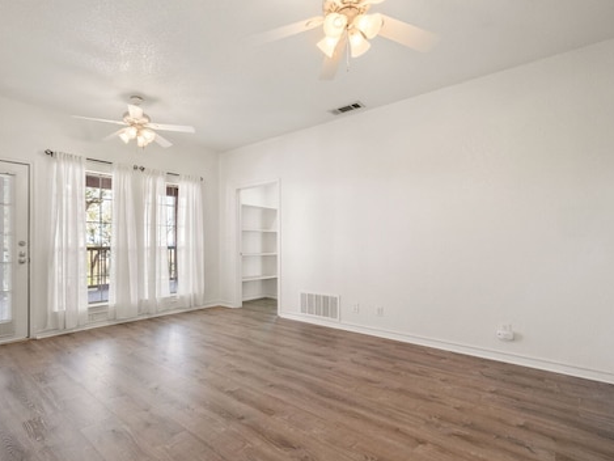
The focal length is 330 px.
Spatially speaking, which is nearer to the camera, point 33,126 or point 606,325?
point 606,325

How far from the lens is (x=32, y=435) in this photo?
1.83 meters

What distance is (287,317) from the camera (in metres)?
5.35

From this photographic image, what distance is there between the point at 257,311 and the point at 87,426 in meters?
3.96

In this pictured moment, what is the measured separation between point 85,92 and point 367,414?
4.37 m

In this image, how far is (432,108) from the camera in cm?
421

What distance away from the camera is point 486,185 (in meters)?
3.85

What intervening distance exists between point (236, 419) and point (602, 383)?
320 cm

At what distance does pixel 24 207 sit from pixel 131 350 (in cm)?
232

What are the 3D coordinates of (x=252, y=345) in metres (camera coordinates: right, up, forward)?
(-0.68, -1.38, 3.87)

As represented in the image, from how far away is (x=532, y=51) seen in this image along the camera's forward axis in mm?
3496

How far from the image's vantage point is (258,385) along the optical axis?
2754mm

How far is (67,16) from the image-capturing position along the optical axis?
2439 mm

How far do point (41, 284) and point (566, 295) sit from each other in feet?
19.3

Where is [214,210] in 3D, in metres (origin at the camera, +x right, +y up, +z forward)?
(-1.85, 0.38, 6.34)

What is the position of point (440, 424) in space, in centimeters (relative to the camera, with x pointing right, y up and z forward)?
(88, -132, 232)

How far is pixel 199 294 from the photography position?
19.0ft

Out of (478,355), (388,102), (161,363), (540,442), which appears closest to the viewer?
(540,442)

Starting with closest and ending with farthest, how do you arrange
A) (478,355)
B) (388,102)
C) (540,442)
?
(540,442) < (478,355) < (388,102)

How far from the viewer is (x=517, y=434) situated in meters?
2.28

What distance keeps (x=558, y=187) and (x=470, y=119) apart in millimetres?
1098

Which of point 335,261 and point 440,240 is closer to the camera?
point 440,240
